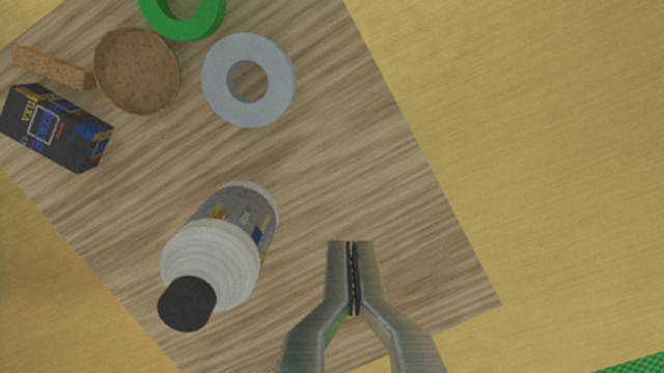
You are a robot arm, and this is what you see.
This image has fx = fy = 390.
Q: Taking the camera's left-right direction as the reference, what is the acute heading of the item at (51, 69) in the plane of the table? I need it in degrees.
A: 21 deg.
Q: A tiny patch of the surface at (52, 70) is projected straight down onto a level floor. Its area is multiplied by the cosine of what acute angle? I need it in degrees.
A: 0 deg.
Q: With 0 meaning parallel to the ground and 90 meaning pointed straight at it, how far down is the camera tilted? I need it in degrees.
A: 71 deg.
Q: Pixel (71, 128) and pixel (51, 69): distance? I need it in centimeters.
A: 4.8 cm.
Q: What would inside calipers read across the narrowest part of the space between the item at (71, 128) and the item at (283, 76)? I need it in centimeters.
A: 9.1 cm.
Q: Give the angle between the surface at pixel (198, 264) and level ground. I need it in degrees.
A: 55 deg.
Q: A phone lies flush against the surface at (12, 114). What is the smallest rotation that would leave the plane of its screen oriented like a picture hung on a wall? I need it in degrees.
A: 90 deg.
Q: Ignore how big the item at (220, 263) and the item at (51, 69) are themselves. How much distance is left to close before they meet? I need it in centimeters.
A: 12.7 cm.
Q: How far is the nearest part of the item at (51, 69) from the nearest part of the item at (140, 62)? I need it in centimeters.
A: 0.7 cm.
